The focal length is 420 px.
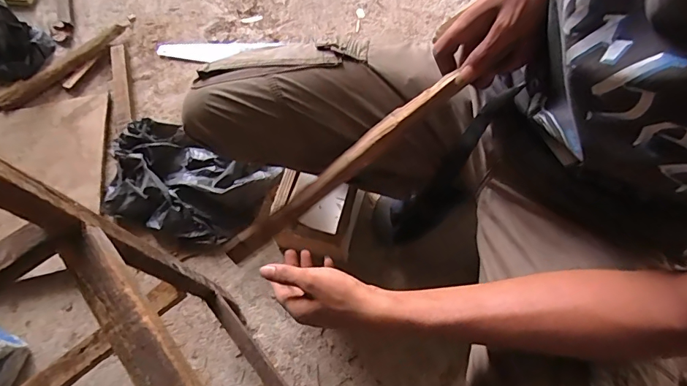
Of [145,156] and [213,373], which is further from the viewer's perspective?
[145,156]

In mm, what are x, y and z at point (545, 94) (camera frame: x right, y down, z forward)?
(190, -92, 397)

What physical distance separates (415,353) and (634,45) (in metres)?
0.536

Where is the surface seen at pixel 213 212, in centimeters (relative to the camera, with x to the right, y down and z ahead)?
(-22.3, 3.3, 72.8)

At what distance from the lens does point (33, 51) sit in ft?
3.022

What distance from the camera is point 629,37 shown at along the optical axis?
254 mm

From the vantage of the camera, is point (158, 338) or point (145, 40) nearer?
point (158, 338)

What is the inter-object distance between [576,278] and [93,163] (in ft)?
2.702

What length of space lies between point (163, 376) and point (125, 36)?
2.973 feet

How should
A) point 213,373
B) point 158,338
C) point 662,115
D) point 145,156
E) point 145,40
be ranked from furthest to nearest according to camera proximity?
1. point 145,40
2. point 145,156
3. point 213,373
4. point 158,338
5. point 662,115

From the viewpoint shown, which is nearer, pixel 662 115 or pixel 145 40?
pixel 662 115

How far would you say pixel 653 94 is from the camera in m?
0.247

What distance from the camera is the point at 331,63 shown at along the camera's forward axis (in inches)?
19.98

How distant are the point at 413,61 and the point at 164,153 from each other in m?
0.492

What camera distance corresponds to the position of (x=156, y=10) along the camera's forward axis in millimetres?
998

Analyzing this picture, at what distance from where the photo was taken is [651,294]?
12.75 inches

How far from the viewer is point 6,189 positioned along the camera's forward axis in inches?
10.13

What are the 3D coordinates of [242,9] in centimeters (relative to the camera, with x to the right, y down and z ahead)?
(-24.6, -44.6, 102.9)

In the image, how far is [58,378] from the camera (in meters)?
0.481

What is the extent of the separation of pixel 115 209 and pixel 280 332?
361 millimetres

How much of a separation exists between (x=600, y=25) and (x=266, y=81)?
13.69 inches

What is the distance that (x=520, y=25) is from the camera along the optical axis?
37.3 centimetres

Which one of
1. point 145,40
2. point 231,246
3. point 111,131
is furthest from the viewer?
point 145,40
